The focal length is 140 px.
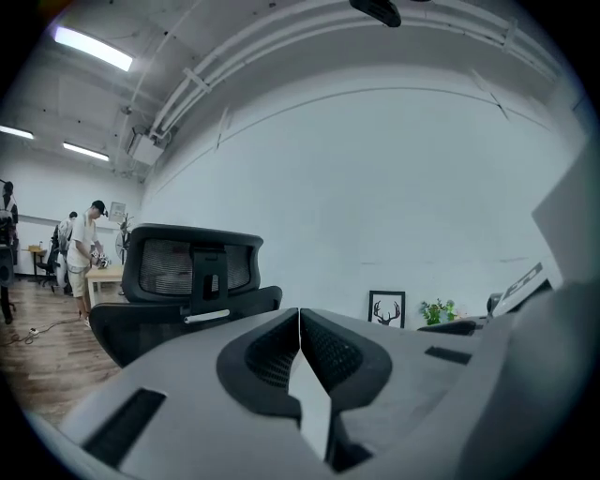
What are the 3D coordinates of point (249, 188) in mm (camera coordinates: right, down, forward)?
(-340, -356, 918)

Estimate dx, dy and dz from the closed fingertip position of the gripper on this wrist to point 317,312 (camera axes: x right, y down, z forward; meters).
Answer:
(0.006, 0.000, -0.012)

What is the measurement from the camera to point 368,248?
585 millimetres

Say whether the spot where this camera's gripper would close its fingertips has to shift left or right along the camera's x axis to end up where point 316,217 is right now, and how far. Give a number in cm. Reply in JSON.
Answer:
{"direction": "right", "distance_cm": 7.8}

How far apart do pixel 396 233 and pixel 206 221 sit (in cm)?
135.8

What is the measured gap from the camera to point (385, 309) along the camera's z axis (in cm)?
49.8

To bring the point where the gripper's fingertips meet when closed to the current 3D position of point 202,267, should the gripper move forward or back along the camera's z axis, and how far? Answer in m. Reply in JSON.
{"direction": "forward", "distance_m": 0.101}

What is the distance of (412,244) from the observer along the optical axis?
50.8cm

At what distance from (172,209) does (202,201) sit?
0.857 metres

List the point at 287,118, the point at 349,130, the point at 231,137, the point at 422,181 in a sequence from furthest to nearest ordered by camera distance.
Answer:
the point at 231,137, the point at 287,118, the point at 349,130, the point at 422,181

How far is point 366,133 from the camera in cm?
62.7

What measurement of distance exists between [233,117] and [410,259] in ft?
6.489

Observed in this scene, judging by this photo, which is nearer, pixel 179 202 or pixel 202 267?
pixel 202 267

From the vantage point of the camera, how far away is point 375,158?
60.2cm

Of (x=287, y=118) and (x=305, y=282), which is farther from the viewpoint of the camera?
(x=287, y=118)

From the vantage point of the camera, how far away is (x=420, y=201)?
1.659ft

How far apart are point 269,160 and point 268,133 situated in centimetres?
28.0

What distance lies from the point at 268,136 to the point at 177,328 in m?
1.191

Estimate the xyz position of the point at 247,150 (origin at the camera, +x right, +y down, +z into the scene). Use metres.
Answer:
(-0.418, -0.724, 0.991)

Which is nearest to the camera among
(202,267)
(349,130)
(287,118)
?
(202,267)

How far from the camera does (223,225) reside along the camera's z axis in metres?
0.997

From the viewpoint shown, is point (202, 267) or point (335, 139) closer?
point (202, 267)

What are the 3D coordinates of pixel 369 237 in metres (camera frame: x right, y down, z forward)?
(0.312, -0.012, 0.588)

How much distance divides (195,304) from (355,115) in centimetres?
110.7

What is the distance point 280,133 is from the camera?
86.7cm

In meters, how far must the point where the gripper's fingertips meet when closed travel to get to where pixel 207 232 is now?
0.211

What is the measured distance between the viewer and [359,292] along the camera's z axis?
577 millimetres
